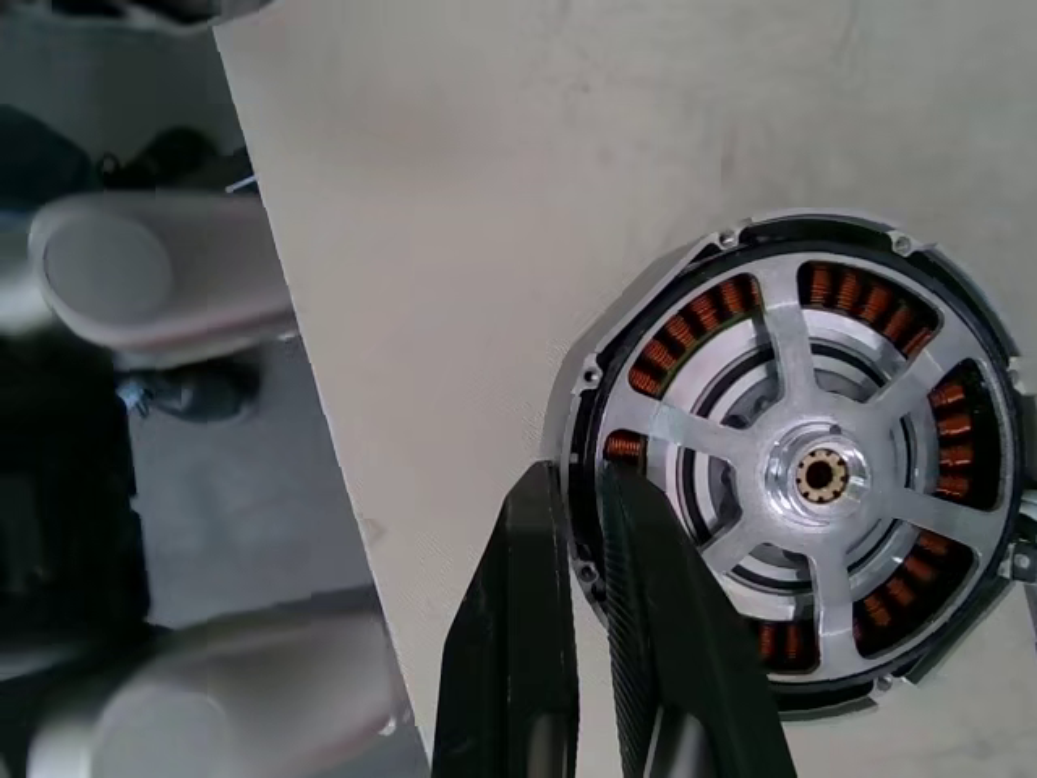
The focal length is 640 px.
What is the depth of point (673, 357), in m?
0.098
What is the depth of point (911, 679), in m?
0.092
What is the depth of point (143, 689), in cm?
28.8
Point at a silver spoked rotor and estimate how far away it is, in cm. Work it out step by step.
Location: (819, 487)
Edges: (691, 289), (959, 604)
Size in pixels = √((959 − 691)² + (604 − 289)²) = 414 px
Physical size ≈ 6.0 cm
Distance = focal length × physical size / size in pixels = 640 × 6.0 / 414 = 9.3 cm
